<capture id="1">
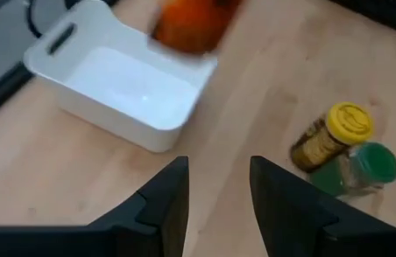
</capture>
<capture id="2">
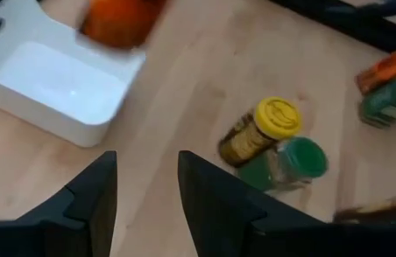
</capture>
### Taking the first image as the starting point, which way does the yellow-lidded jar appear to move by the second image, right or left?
left

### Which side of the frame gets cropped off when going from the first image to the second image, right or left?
left

